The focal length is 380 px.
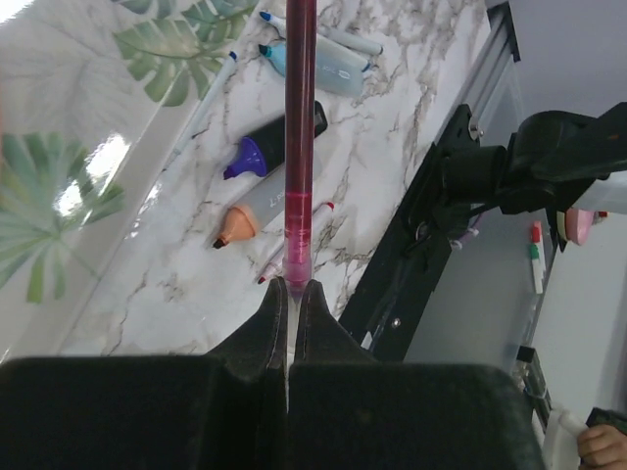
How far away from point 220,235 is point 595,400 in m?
2.296

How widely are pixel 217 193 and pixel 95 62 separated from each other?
0.294 feet

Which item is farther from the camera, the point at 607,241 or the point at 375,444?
the point at 607,241

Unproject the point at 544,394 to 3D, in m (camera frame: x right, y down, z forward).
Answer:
(0.487, 0.330, 0.810)

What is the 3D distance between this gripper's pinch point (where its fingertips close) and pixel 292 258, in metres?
0.016

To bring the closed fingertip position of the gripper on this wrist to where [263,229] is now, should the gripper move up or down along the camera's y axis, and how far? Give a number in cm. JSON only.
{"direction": "up", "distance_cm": 2.6}

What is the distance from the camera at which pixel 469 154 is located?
408 mm

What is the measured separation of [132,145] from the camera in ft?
0.621

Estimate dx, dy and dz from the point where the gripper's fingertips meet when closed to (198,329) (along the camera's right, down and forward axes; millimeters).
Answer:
(-64, 35, 81)

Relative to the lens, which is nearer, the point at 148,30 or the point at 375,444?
the point at 375,444

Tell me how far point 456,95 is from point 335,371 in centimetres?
49.9

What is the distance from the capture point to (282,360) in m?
0.077

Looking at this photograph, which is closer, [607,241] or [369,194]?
[369,194]

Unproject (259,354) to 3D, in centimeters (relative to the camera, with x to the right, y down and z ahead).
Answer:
(-1.1, 2.3, 7.7)

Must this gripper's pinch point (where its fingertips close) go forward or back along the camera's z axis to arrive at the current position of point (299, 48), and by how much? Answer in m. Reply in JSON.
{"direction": "back", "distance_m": 0.034}

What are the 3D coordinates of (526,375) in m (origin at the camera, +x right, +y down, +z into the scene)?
(0.412, 0.266, 0.744)

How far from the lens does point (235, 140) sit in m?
0.240

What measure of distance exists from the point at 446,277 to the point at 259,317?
41.3 centimetres

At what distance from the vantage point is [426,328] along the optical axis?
445 mm

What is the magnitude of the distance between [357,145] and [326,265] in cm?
10.7

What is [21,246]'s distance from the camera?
15.9 cm

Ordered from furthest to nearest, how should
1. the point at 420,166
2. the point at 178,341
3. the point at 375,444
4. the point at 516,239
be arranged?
the point at 516,239 → the point at 420,166 → the point at 178,341 → the point at 375,444

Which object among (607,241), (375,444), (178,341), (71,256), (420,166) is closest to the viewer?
(375,444)

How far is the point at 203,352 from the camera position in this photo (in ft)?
0.766

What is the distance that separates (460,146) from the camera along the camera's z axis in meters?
0.466

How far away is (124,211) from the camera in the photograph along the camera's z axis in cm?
18.8

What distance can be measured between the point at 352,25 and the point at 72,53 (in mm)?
222
